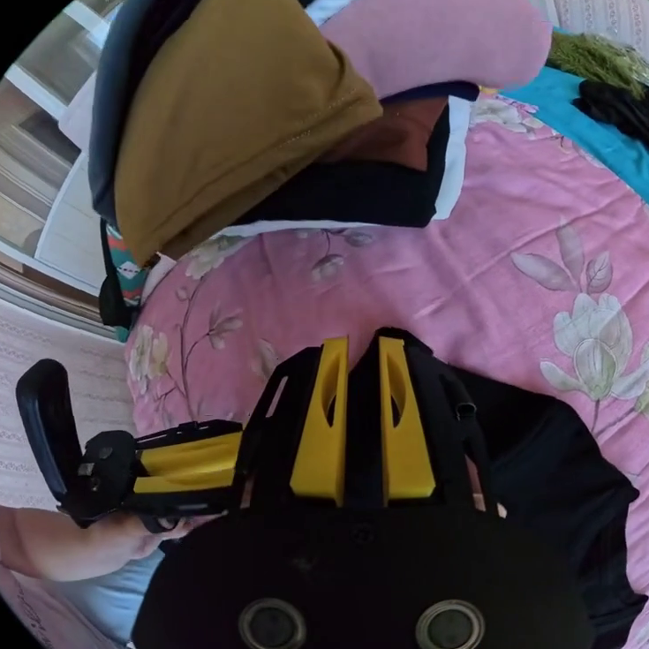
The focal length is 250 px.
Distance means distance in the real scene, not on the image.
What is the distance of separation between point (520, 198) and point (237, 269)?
35.4 centimetres

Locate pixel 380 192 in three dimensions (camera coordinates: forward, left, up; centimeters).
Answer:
(19.3, -4.4, 11.4)

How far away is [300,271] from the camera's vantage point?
277mm

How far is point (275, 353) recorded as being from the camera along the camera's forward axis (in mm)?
258

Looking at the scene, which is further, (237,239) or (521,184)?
(237,239)

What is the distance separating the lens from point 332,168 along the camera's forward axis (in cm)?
18.9

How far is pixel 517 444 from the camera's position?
0.132 m

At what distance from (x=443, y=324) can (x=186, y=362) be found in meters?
0.328

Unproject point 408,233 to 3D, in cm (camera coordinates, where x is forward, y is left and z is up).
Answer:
(23.3, -8.3, 9.4)

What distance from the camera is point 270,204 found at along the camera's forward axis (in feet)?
0.745

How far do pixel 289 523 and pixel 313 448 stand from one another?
0.98 inches

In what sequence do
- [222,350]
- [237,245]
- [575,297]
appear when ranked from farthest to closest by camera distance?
[237,245]
[222,350]
[575,297]

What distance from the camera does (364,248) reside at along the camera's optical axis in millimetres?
249

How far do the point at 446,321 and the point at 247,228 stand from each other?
261 mm

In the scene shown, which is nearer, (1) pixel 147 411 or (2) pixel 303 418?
(2) pixel 303 418

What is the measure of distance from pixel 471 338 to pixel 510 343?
3.3cm

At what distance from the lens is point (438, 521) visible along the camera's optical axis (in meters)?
0.040

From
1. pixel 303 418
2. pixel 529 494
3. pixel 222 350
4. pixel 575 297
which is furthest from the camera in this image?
pixel 222 350

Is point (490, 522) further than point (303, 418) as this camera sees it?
No

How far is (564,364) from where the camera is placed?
0.135 metres

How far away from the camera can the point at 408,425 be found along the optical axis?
0.230 feet

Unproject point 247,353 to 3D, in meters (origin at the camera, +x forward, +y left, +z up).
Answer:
(0.277, 0.088, -0.032)

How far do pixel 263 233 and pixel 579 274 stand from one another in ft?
1.226
